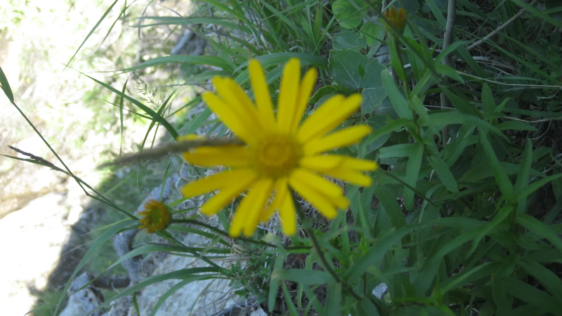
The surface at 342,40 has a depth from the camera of 10.4 inches.
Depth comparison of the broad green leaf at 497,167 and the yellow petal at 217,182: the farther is the broad green leaf.
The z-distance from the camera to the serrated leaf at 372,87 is 8.9 inches.
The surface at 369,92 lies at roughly 8.9 inches from the camera.
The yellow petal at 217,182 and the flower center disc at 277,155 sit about 0.7 inches from each other.
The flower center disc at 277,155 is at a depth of 5.5 inches.
